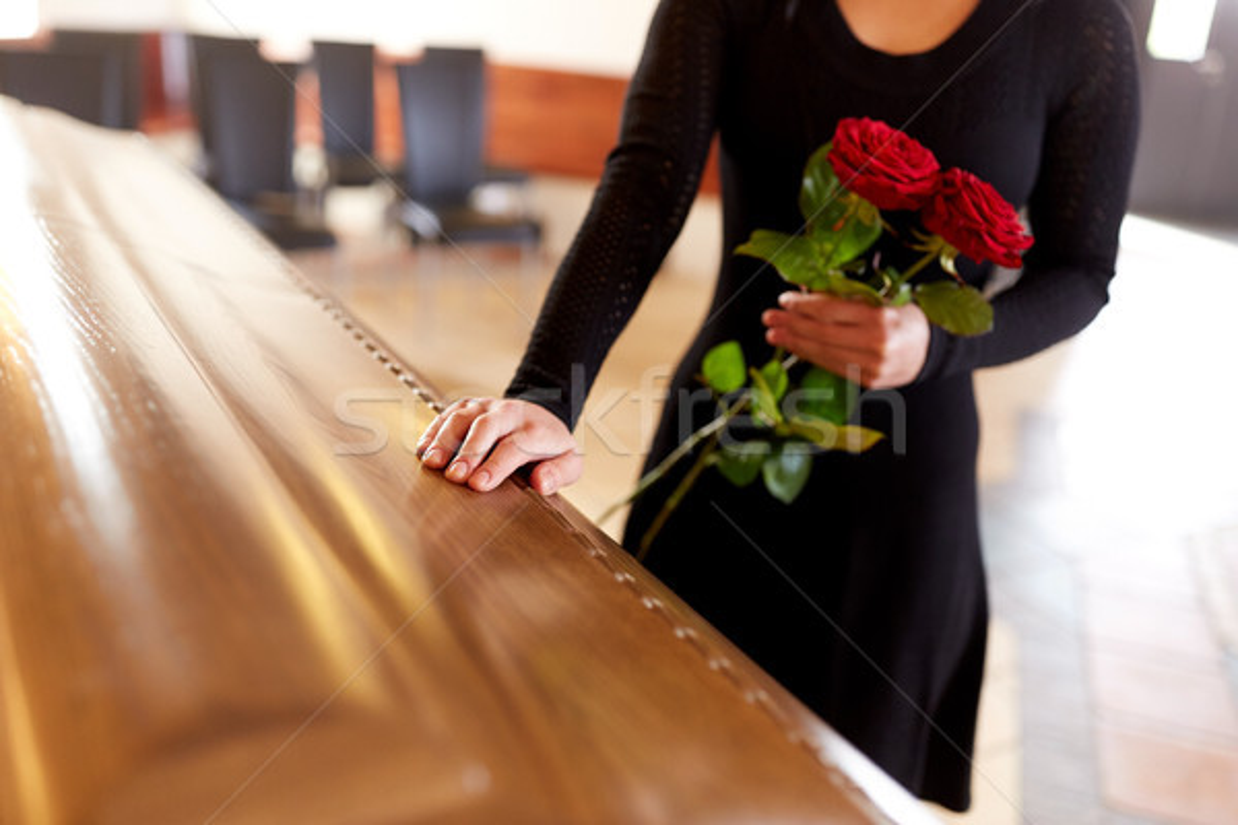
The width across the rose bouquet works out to 0.19 metres.
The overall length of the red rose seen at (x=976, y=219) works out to 0.08 metres.
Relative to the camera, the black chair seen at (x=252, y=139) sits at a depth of 4.22 metres.
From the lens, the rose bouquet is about 1.41 metres away.
